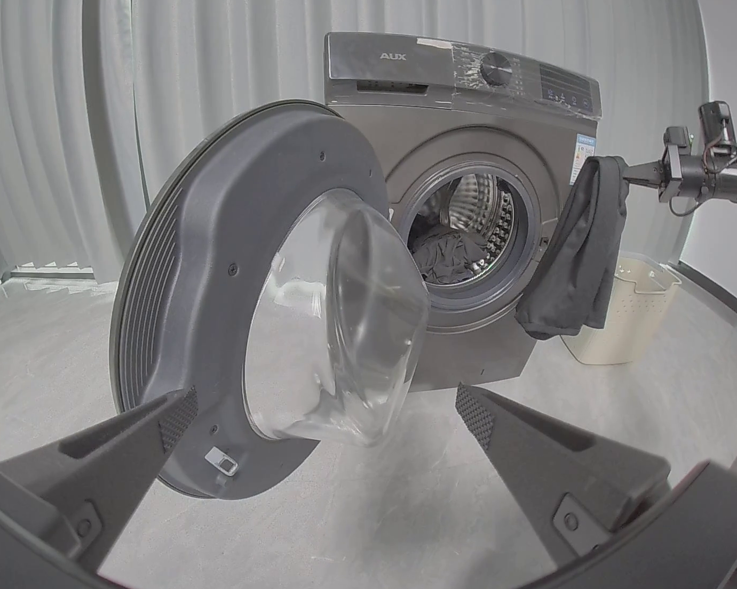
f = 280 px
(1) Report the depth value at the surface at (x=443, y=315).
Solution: 650mm
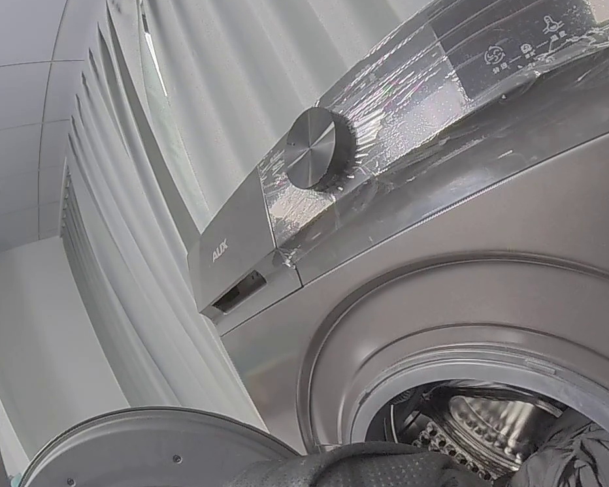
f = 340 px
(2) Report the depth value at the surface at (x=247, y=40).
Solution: 1141mm
